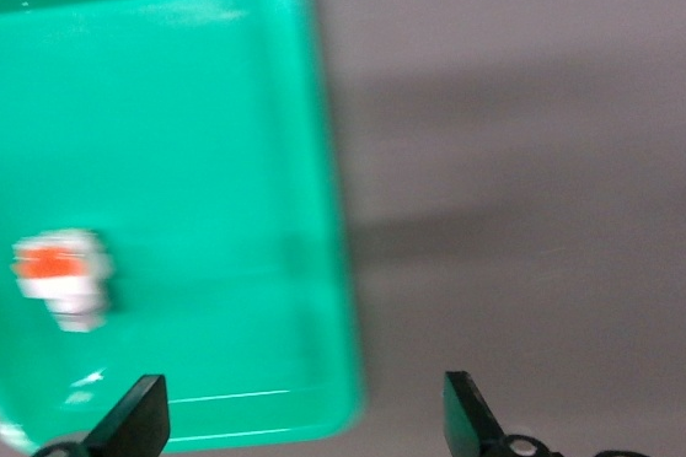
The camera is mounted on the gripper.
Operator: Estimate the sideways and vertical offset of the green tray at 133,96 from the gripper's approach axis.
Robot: Left: 10.8 centimeters / up: 12.7 centimeters.
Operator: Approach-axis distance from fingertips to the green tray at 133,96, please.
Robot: Approximately 12.2 centimeters.
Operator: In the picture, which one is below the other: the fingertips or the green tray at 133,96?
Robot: The fingertips.
